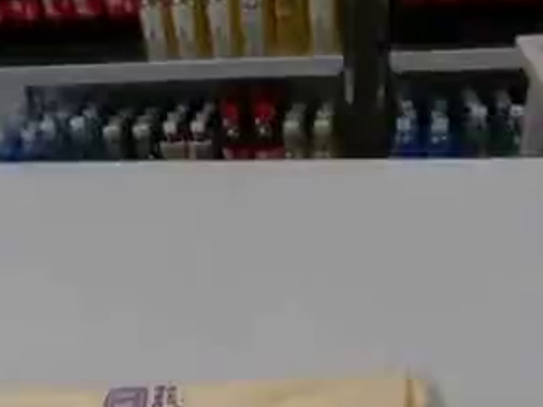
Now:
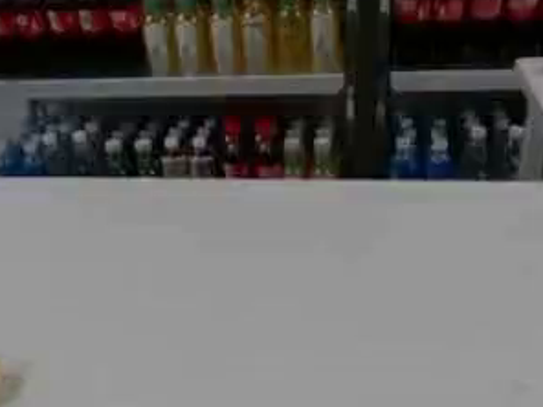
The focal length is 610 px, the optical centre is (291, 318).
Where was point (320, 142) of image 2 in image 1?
[320, 124]
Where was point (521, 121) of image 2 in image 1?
[522, 100]
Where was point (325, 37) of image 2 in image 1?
[323, 17]
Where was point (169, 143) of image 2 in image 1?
[168, 128]
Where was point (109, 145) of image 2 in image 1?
[107, 131]
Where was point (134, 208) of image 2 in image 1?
[134, 192]
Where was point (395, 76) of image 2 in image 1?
[394, 56]
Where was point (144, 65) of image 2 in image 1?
[141, 49]
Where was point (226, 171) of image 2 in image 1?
[225, 154]
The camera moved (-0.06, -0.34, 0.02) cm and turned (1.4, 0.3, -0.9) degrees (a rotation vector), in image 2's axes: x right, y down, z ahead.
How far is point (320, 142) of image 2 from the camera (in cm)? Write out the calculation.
Same point in image 1: (320, 124)
Lens distortion: small
With the camera's turn undone = (320, 124) rotated by (-1.4, -0.3, 0.9) degrees = (320, 141)
Shift in y = 141 - 142 = -1 px, too small to triangulate
Estimated depth ~ 138.5 cm
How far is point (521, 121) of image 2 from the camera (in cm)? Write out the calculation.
Same point in image 1: (522, 100)
Lens distortion: small
With the camera's turn undone = (522, 100) rotated by (-1.4, -0.3, 0.9) degrees = (520, 121)
Shift in x = 520 - 521 = -1 px, too small to triangulate
Estimated depth ~ 135.9 cm
